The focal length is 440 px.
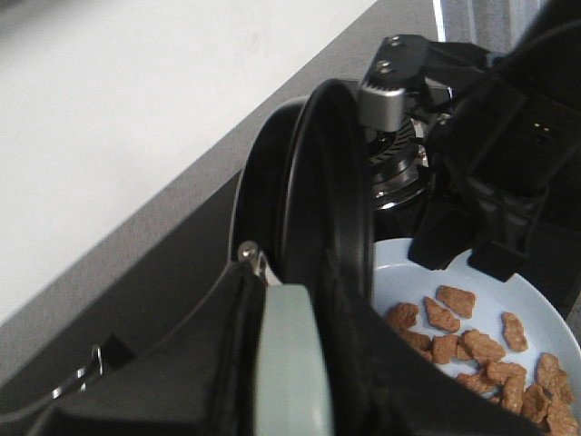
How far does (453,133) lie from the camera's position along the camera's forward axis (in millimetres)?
252

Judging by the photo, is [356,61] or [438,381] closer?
[438,381]

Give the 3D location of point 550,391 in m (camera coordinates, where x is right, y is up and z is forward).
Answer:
(0.174, -0.129, 0.300)

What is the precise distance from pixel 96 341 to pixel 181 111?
321 mm

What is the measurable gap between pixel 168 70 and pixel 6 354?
1.285ft

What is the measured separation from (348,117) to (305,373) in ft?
0.65

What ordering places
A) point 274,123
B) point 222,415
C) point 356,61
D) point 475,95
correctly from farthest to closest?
point 356,61
point 475,95
point 274,123
point 222,415

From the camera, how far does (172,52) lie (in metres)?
0.60

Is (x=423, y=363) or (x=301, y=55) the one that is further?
(x=301, y=55)

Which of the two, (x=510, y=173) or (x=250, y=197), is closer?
(x=250, y=197)

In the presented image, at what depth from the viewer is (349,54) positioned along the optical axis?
0.79 metres

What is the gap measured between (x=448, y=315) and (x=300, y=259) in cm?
18.5

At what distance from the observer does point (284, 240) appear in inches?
5.75

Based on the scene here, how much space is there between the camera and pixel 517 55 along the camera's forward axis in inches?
8.64

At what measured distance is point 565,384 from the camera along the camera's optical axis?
300 millimetres

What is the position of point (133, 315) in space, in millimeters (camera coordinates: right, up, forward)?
(-168, -126, 479)

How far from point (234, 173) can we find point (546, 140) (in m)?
0.45

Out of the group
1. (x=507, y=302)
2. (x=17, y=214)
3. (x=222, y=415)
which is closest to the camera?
(x=222, y=415)

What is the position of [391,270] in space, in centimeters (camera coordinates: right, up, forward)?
(9.0, -6.5, 40.0)

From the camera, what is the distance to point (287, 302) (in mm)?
100

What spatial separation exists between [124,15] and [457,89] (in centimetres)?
44.4

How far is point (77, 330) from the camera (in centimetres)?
49.3

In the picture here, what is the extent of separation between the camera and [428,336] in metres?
0.35
